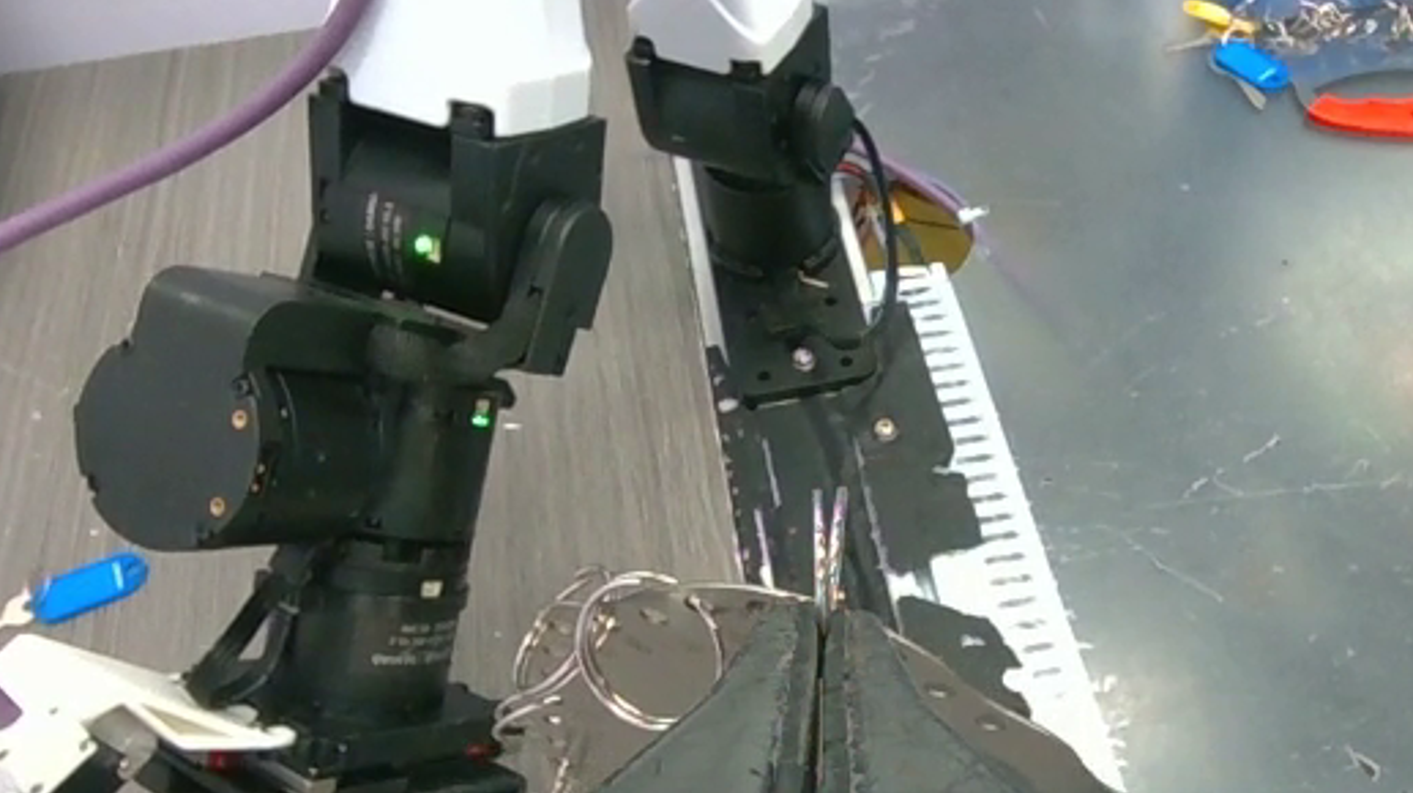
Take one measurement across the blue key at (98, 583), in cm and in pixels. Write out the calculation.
Actual size ~ 5.1 cm
Opposite edges: (30, 609), (146, 566)
Apparent size = sqrt((146 - 30)**2 + (609 - 566)**2) = 124 px
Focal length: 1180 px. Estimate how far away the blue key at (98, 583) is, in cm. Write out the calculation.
Depth = focal length * actual size / apparent size = 1180 * 5.1 / 124 = 48.5 cm
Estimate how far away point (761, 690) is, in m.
0.11
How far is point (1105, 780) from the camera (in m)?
0.45
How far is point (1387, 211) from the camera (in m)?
0.62
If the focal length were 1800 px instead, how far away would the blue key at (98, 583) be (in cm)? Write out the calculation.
Depth = focal length * actual size / apparent size = 1800 * 5.1 / 124 = 74.0 cm
